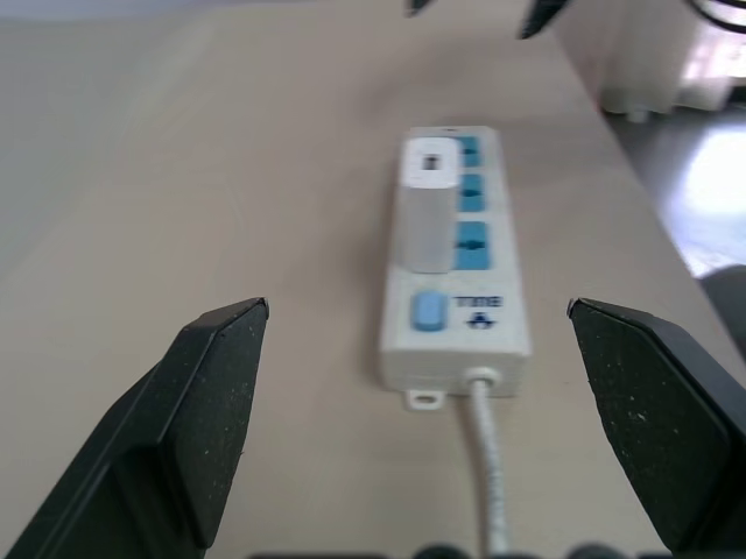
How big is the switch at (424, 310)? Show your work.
Real size: about 1.3 cm
Edges: (412, 310), (445, 310)
Size in the image = 445 - 412 = 33 px
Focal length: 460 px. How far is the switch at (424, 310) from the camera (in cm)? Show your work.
Depth = focal length * real size / size in the image = 460 * 1.3 / 33 = 18.1 cm
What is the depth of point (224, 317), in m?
0.08
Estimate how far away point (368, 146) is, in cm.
33.2
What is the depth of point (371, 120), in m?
0.36
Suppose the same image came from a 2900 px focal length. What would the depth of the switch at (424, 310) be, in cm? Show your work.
Depth = focal length * real size / size in the image = 2900 * 1.3 / 33 = 114.2 cm
